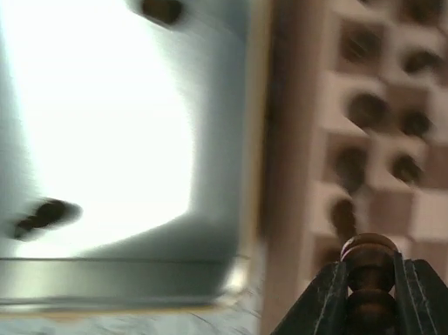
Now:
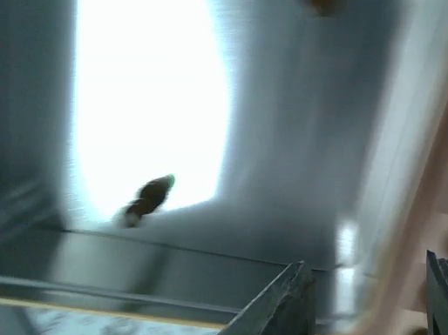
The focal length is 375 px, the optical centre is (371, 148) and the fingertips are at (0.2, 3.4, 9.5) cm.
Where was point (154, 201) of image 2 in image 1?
[48, 218]
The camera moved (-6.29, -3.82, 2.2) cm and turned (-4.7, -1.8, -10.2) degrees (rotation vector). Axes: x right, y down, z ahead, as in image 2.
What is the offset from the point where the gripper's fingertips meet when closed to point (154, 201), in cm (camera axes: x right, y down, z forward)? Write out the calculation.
In image 1: (48, 218)
Lens distortion: small
Without the rotation = (48, 218) rotated by (4.7, 1.8, 10.2) degrees = (65, 130)
Parallax in x = 65 - 154 = -89 px
Pixels from centre = 65 - 371 = -306 px
Depth = (focal length * move right - pixels from centre * move ahead) / parallax = (375 * (-6.29) - (-306) * 2.2) / (-89) = (-2358.75 - (-673.2)) / (-89) = -1685.55 / (-89) = 18.9 cm
Right of the camera = (x - centre x) * depth / focal length = (154 - 371) * 18.9 / 375 = -10.9 cm
Down from the camera = (y - centre y) * depth / focal length = (201 - 148) * 18.9 / 375 = 2.7 cm
Offset = (right, down, depth) - fingertips = (-10.9, 2.7, 18.9) - (0.2, 3.4, 9.5) = (-11.1, -0.7, 9.4) cm
Between the fingers? no
